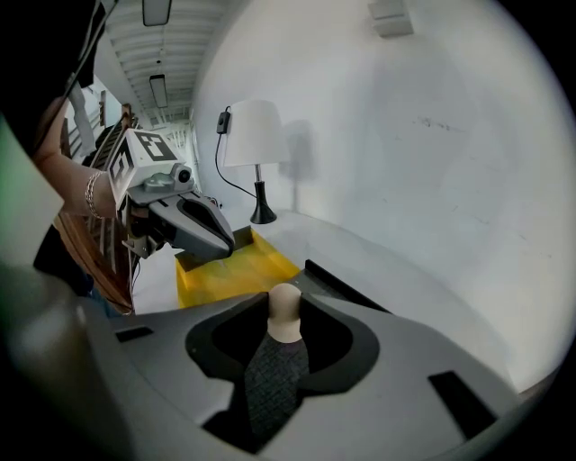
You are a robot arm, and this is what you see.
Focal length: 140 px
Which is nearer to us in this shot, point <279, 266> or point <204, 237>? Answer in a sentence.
Between point <204, 237> and point <279, 266>, the nearer to the camera turns out to be point <204, 237>.
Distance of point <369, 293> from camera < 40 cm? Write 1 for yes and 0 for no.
1
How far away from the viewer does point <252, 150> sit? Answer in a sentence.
The z-distance from the camera to point <252, 150> is 30.0 cm.
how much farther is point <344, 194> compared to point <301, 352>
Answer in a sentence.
The range offset of point <344, 194> beyond point <301, 352> is 26.6 cm.
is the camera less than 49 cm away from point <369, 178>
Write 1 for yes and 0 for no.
1
